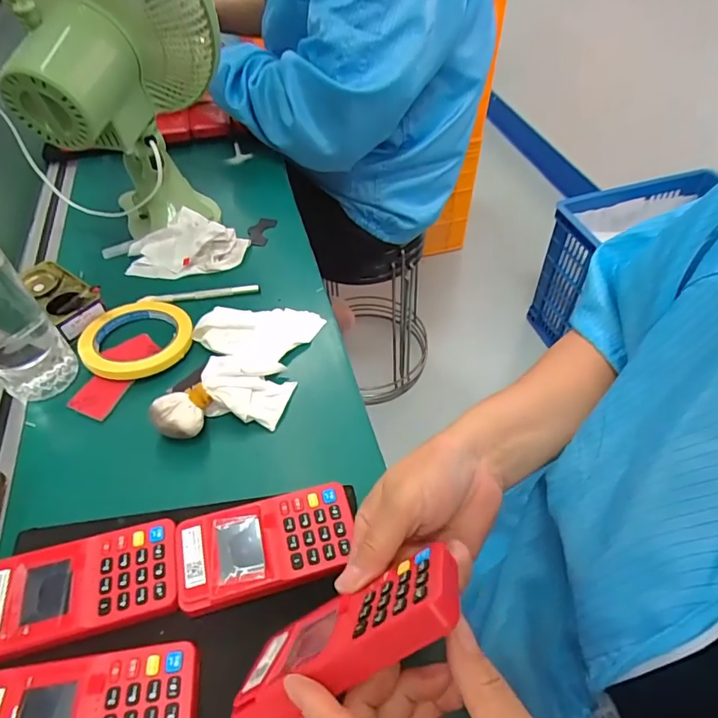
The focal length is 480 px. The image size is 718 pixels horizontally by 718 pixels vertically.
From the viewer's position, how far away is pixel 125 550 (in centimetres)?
33.0

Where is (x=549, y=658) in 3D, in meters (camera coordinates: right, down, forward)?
(0.121, 0.190, 0.305)

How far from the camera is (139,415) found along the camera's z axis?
432 millimetres

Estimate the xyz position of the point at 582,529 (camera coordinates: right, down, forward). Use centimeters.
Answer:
(11.8, 9.0, 25.5)

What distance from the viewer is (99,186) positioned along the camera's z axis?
27.85 inches

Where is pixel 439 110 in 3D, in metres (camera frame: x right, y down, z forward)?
(0.128, -0.395, 0.766)

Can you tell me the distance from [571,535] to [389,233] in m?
0.714

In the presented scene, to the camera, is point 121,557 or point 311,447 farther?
point 311,447

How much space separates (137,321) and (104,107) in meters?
0.279

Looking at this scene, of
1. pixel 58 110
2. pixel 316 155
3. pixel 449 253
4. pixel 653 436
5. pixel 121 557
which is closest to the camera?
pixel 653 436

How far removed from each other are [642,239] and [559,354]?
0.377 feet

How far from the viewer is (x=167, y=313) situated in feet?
1.654

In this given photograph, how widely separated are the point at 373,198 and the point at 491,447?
2.075ft

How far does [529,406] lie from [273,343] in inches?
9.55

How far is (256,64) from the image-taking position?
2.125ft

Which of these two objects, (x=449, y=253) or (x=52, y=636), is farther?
(x=449, y=253)

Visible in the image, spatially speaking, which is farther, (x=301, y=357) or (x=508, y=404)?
(x=301, y=357)

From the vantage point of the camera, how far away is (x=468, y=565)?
0.909ft

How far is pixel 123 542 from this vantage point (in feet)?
1.091

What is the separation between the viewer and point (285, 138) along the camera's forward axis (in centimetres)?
66.4

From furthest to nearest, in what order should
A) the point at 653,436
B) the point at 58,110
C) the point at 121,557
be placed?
1. the point at 58,110
2. the point at 121,557
3. the point at 653,436

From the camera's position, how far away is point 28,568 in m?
0.319

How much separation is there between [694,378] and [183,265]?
49.5 cm
